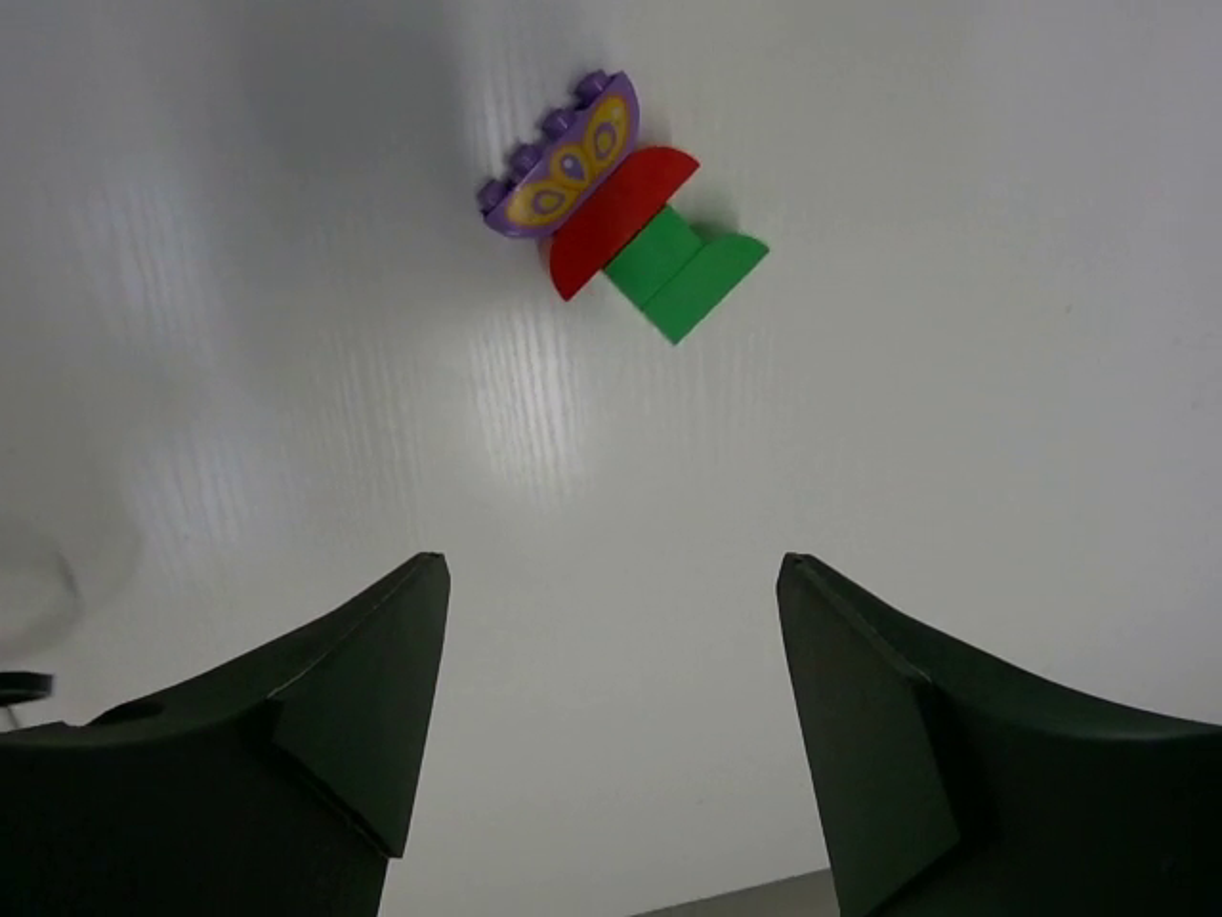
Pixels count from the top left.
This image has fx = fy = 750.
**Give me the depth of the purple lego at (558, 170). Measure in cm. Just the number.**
23.5

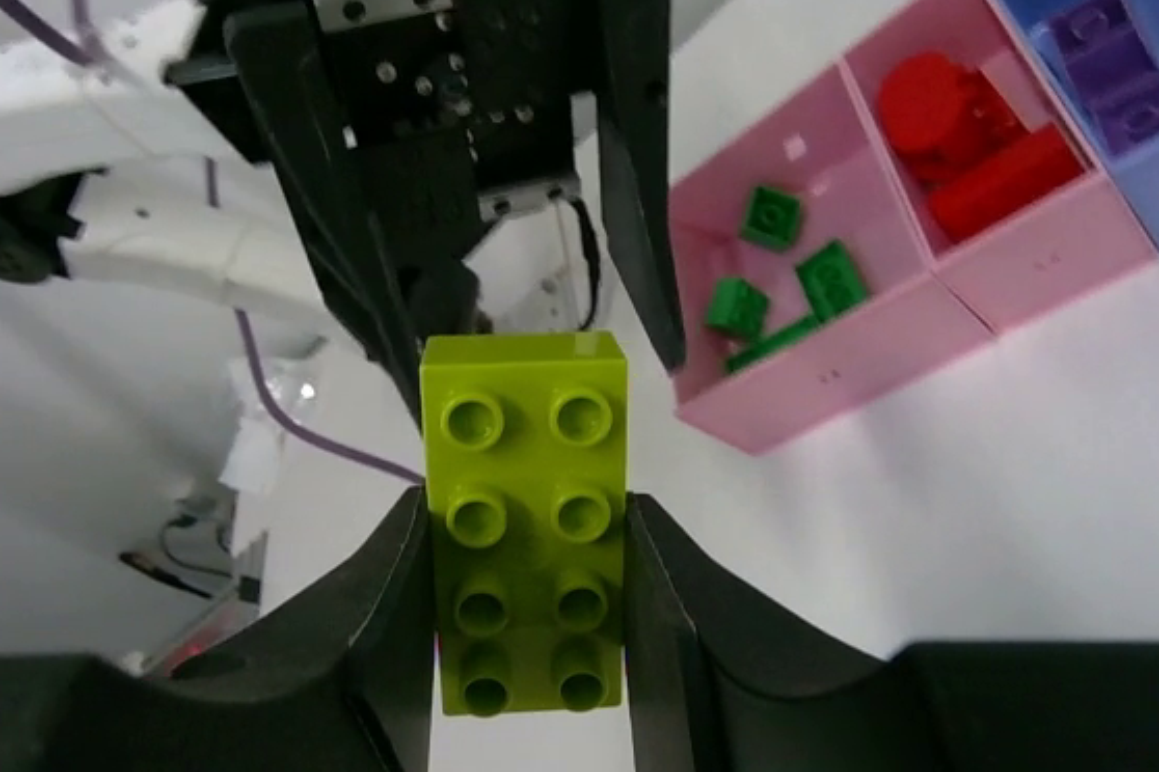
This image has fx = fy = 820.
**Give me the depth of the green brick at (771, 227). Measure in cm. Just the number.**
51.4

